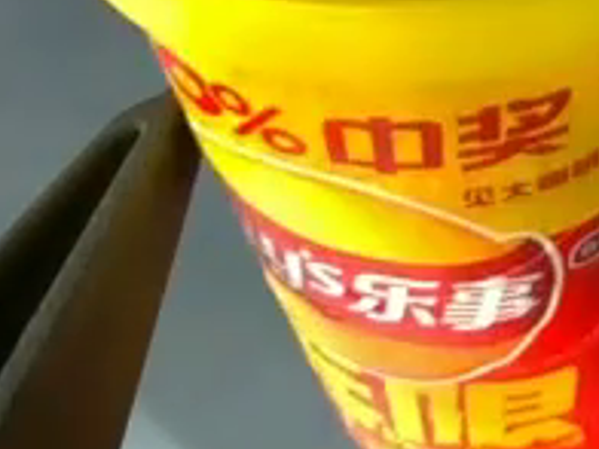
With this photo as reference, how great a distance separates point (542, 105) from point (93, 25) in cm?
33.1

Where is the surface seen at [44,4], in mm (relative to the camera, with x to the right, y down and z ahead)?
(-93, -84, 403)

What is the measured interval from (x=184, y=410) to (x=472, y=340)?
188mm

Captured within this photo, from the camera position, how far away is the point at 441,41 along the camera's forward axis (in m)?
0.074

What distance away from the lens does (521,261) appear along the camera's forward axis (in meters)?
0.101

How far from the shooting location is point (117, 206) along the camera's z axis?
0.344 feet

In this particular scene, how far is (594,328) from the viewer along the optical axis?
0.398 feet

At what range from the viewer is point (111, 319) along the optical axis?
0.340 feet

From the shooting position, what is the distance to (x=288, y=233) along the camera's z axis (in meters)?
0.107

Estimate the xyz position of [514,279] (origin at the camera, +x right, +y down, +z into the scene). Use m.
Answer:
(0.023, 0.006, 0.105)

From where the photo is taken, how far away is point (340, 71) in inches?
3.11

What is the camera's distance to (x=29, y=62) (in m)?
0.387

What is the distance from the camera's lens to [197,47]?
8.7 centimetres

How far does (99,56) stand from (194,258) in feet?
0.332

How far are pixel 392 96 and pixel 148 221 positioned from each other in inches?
1.63

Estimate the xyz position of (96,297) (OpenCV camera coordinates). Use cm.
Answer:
(-1.8, 0.7, 10.0)
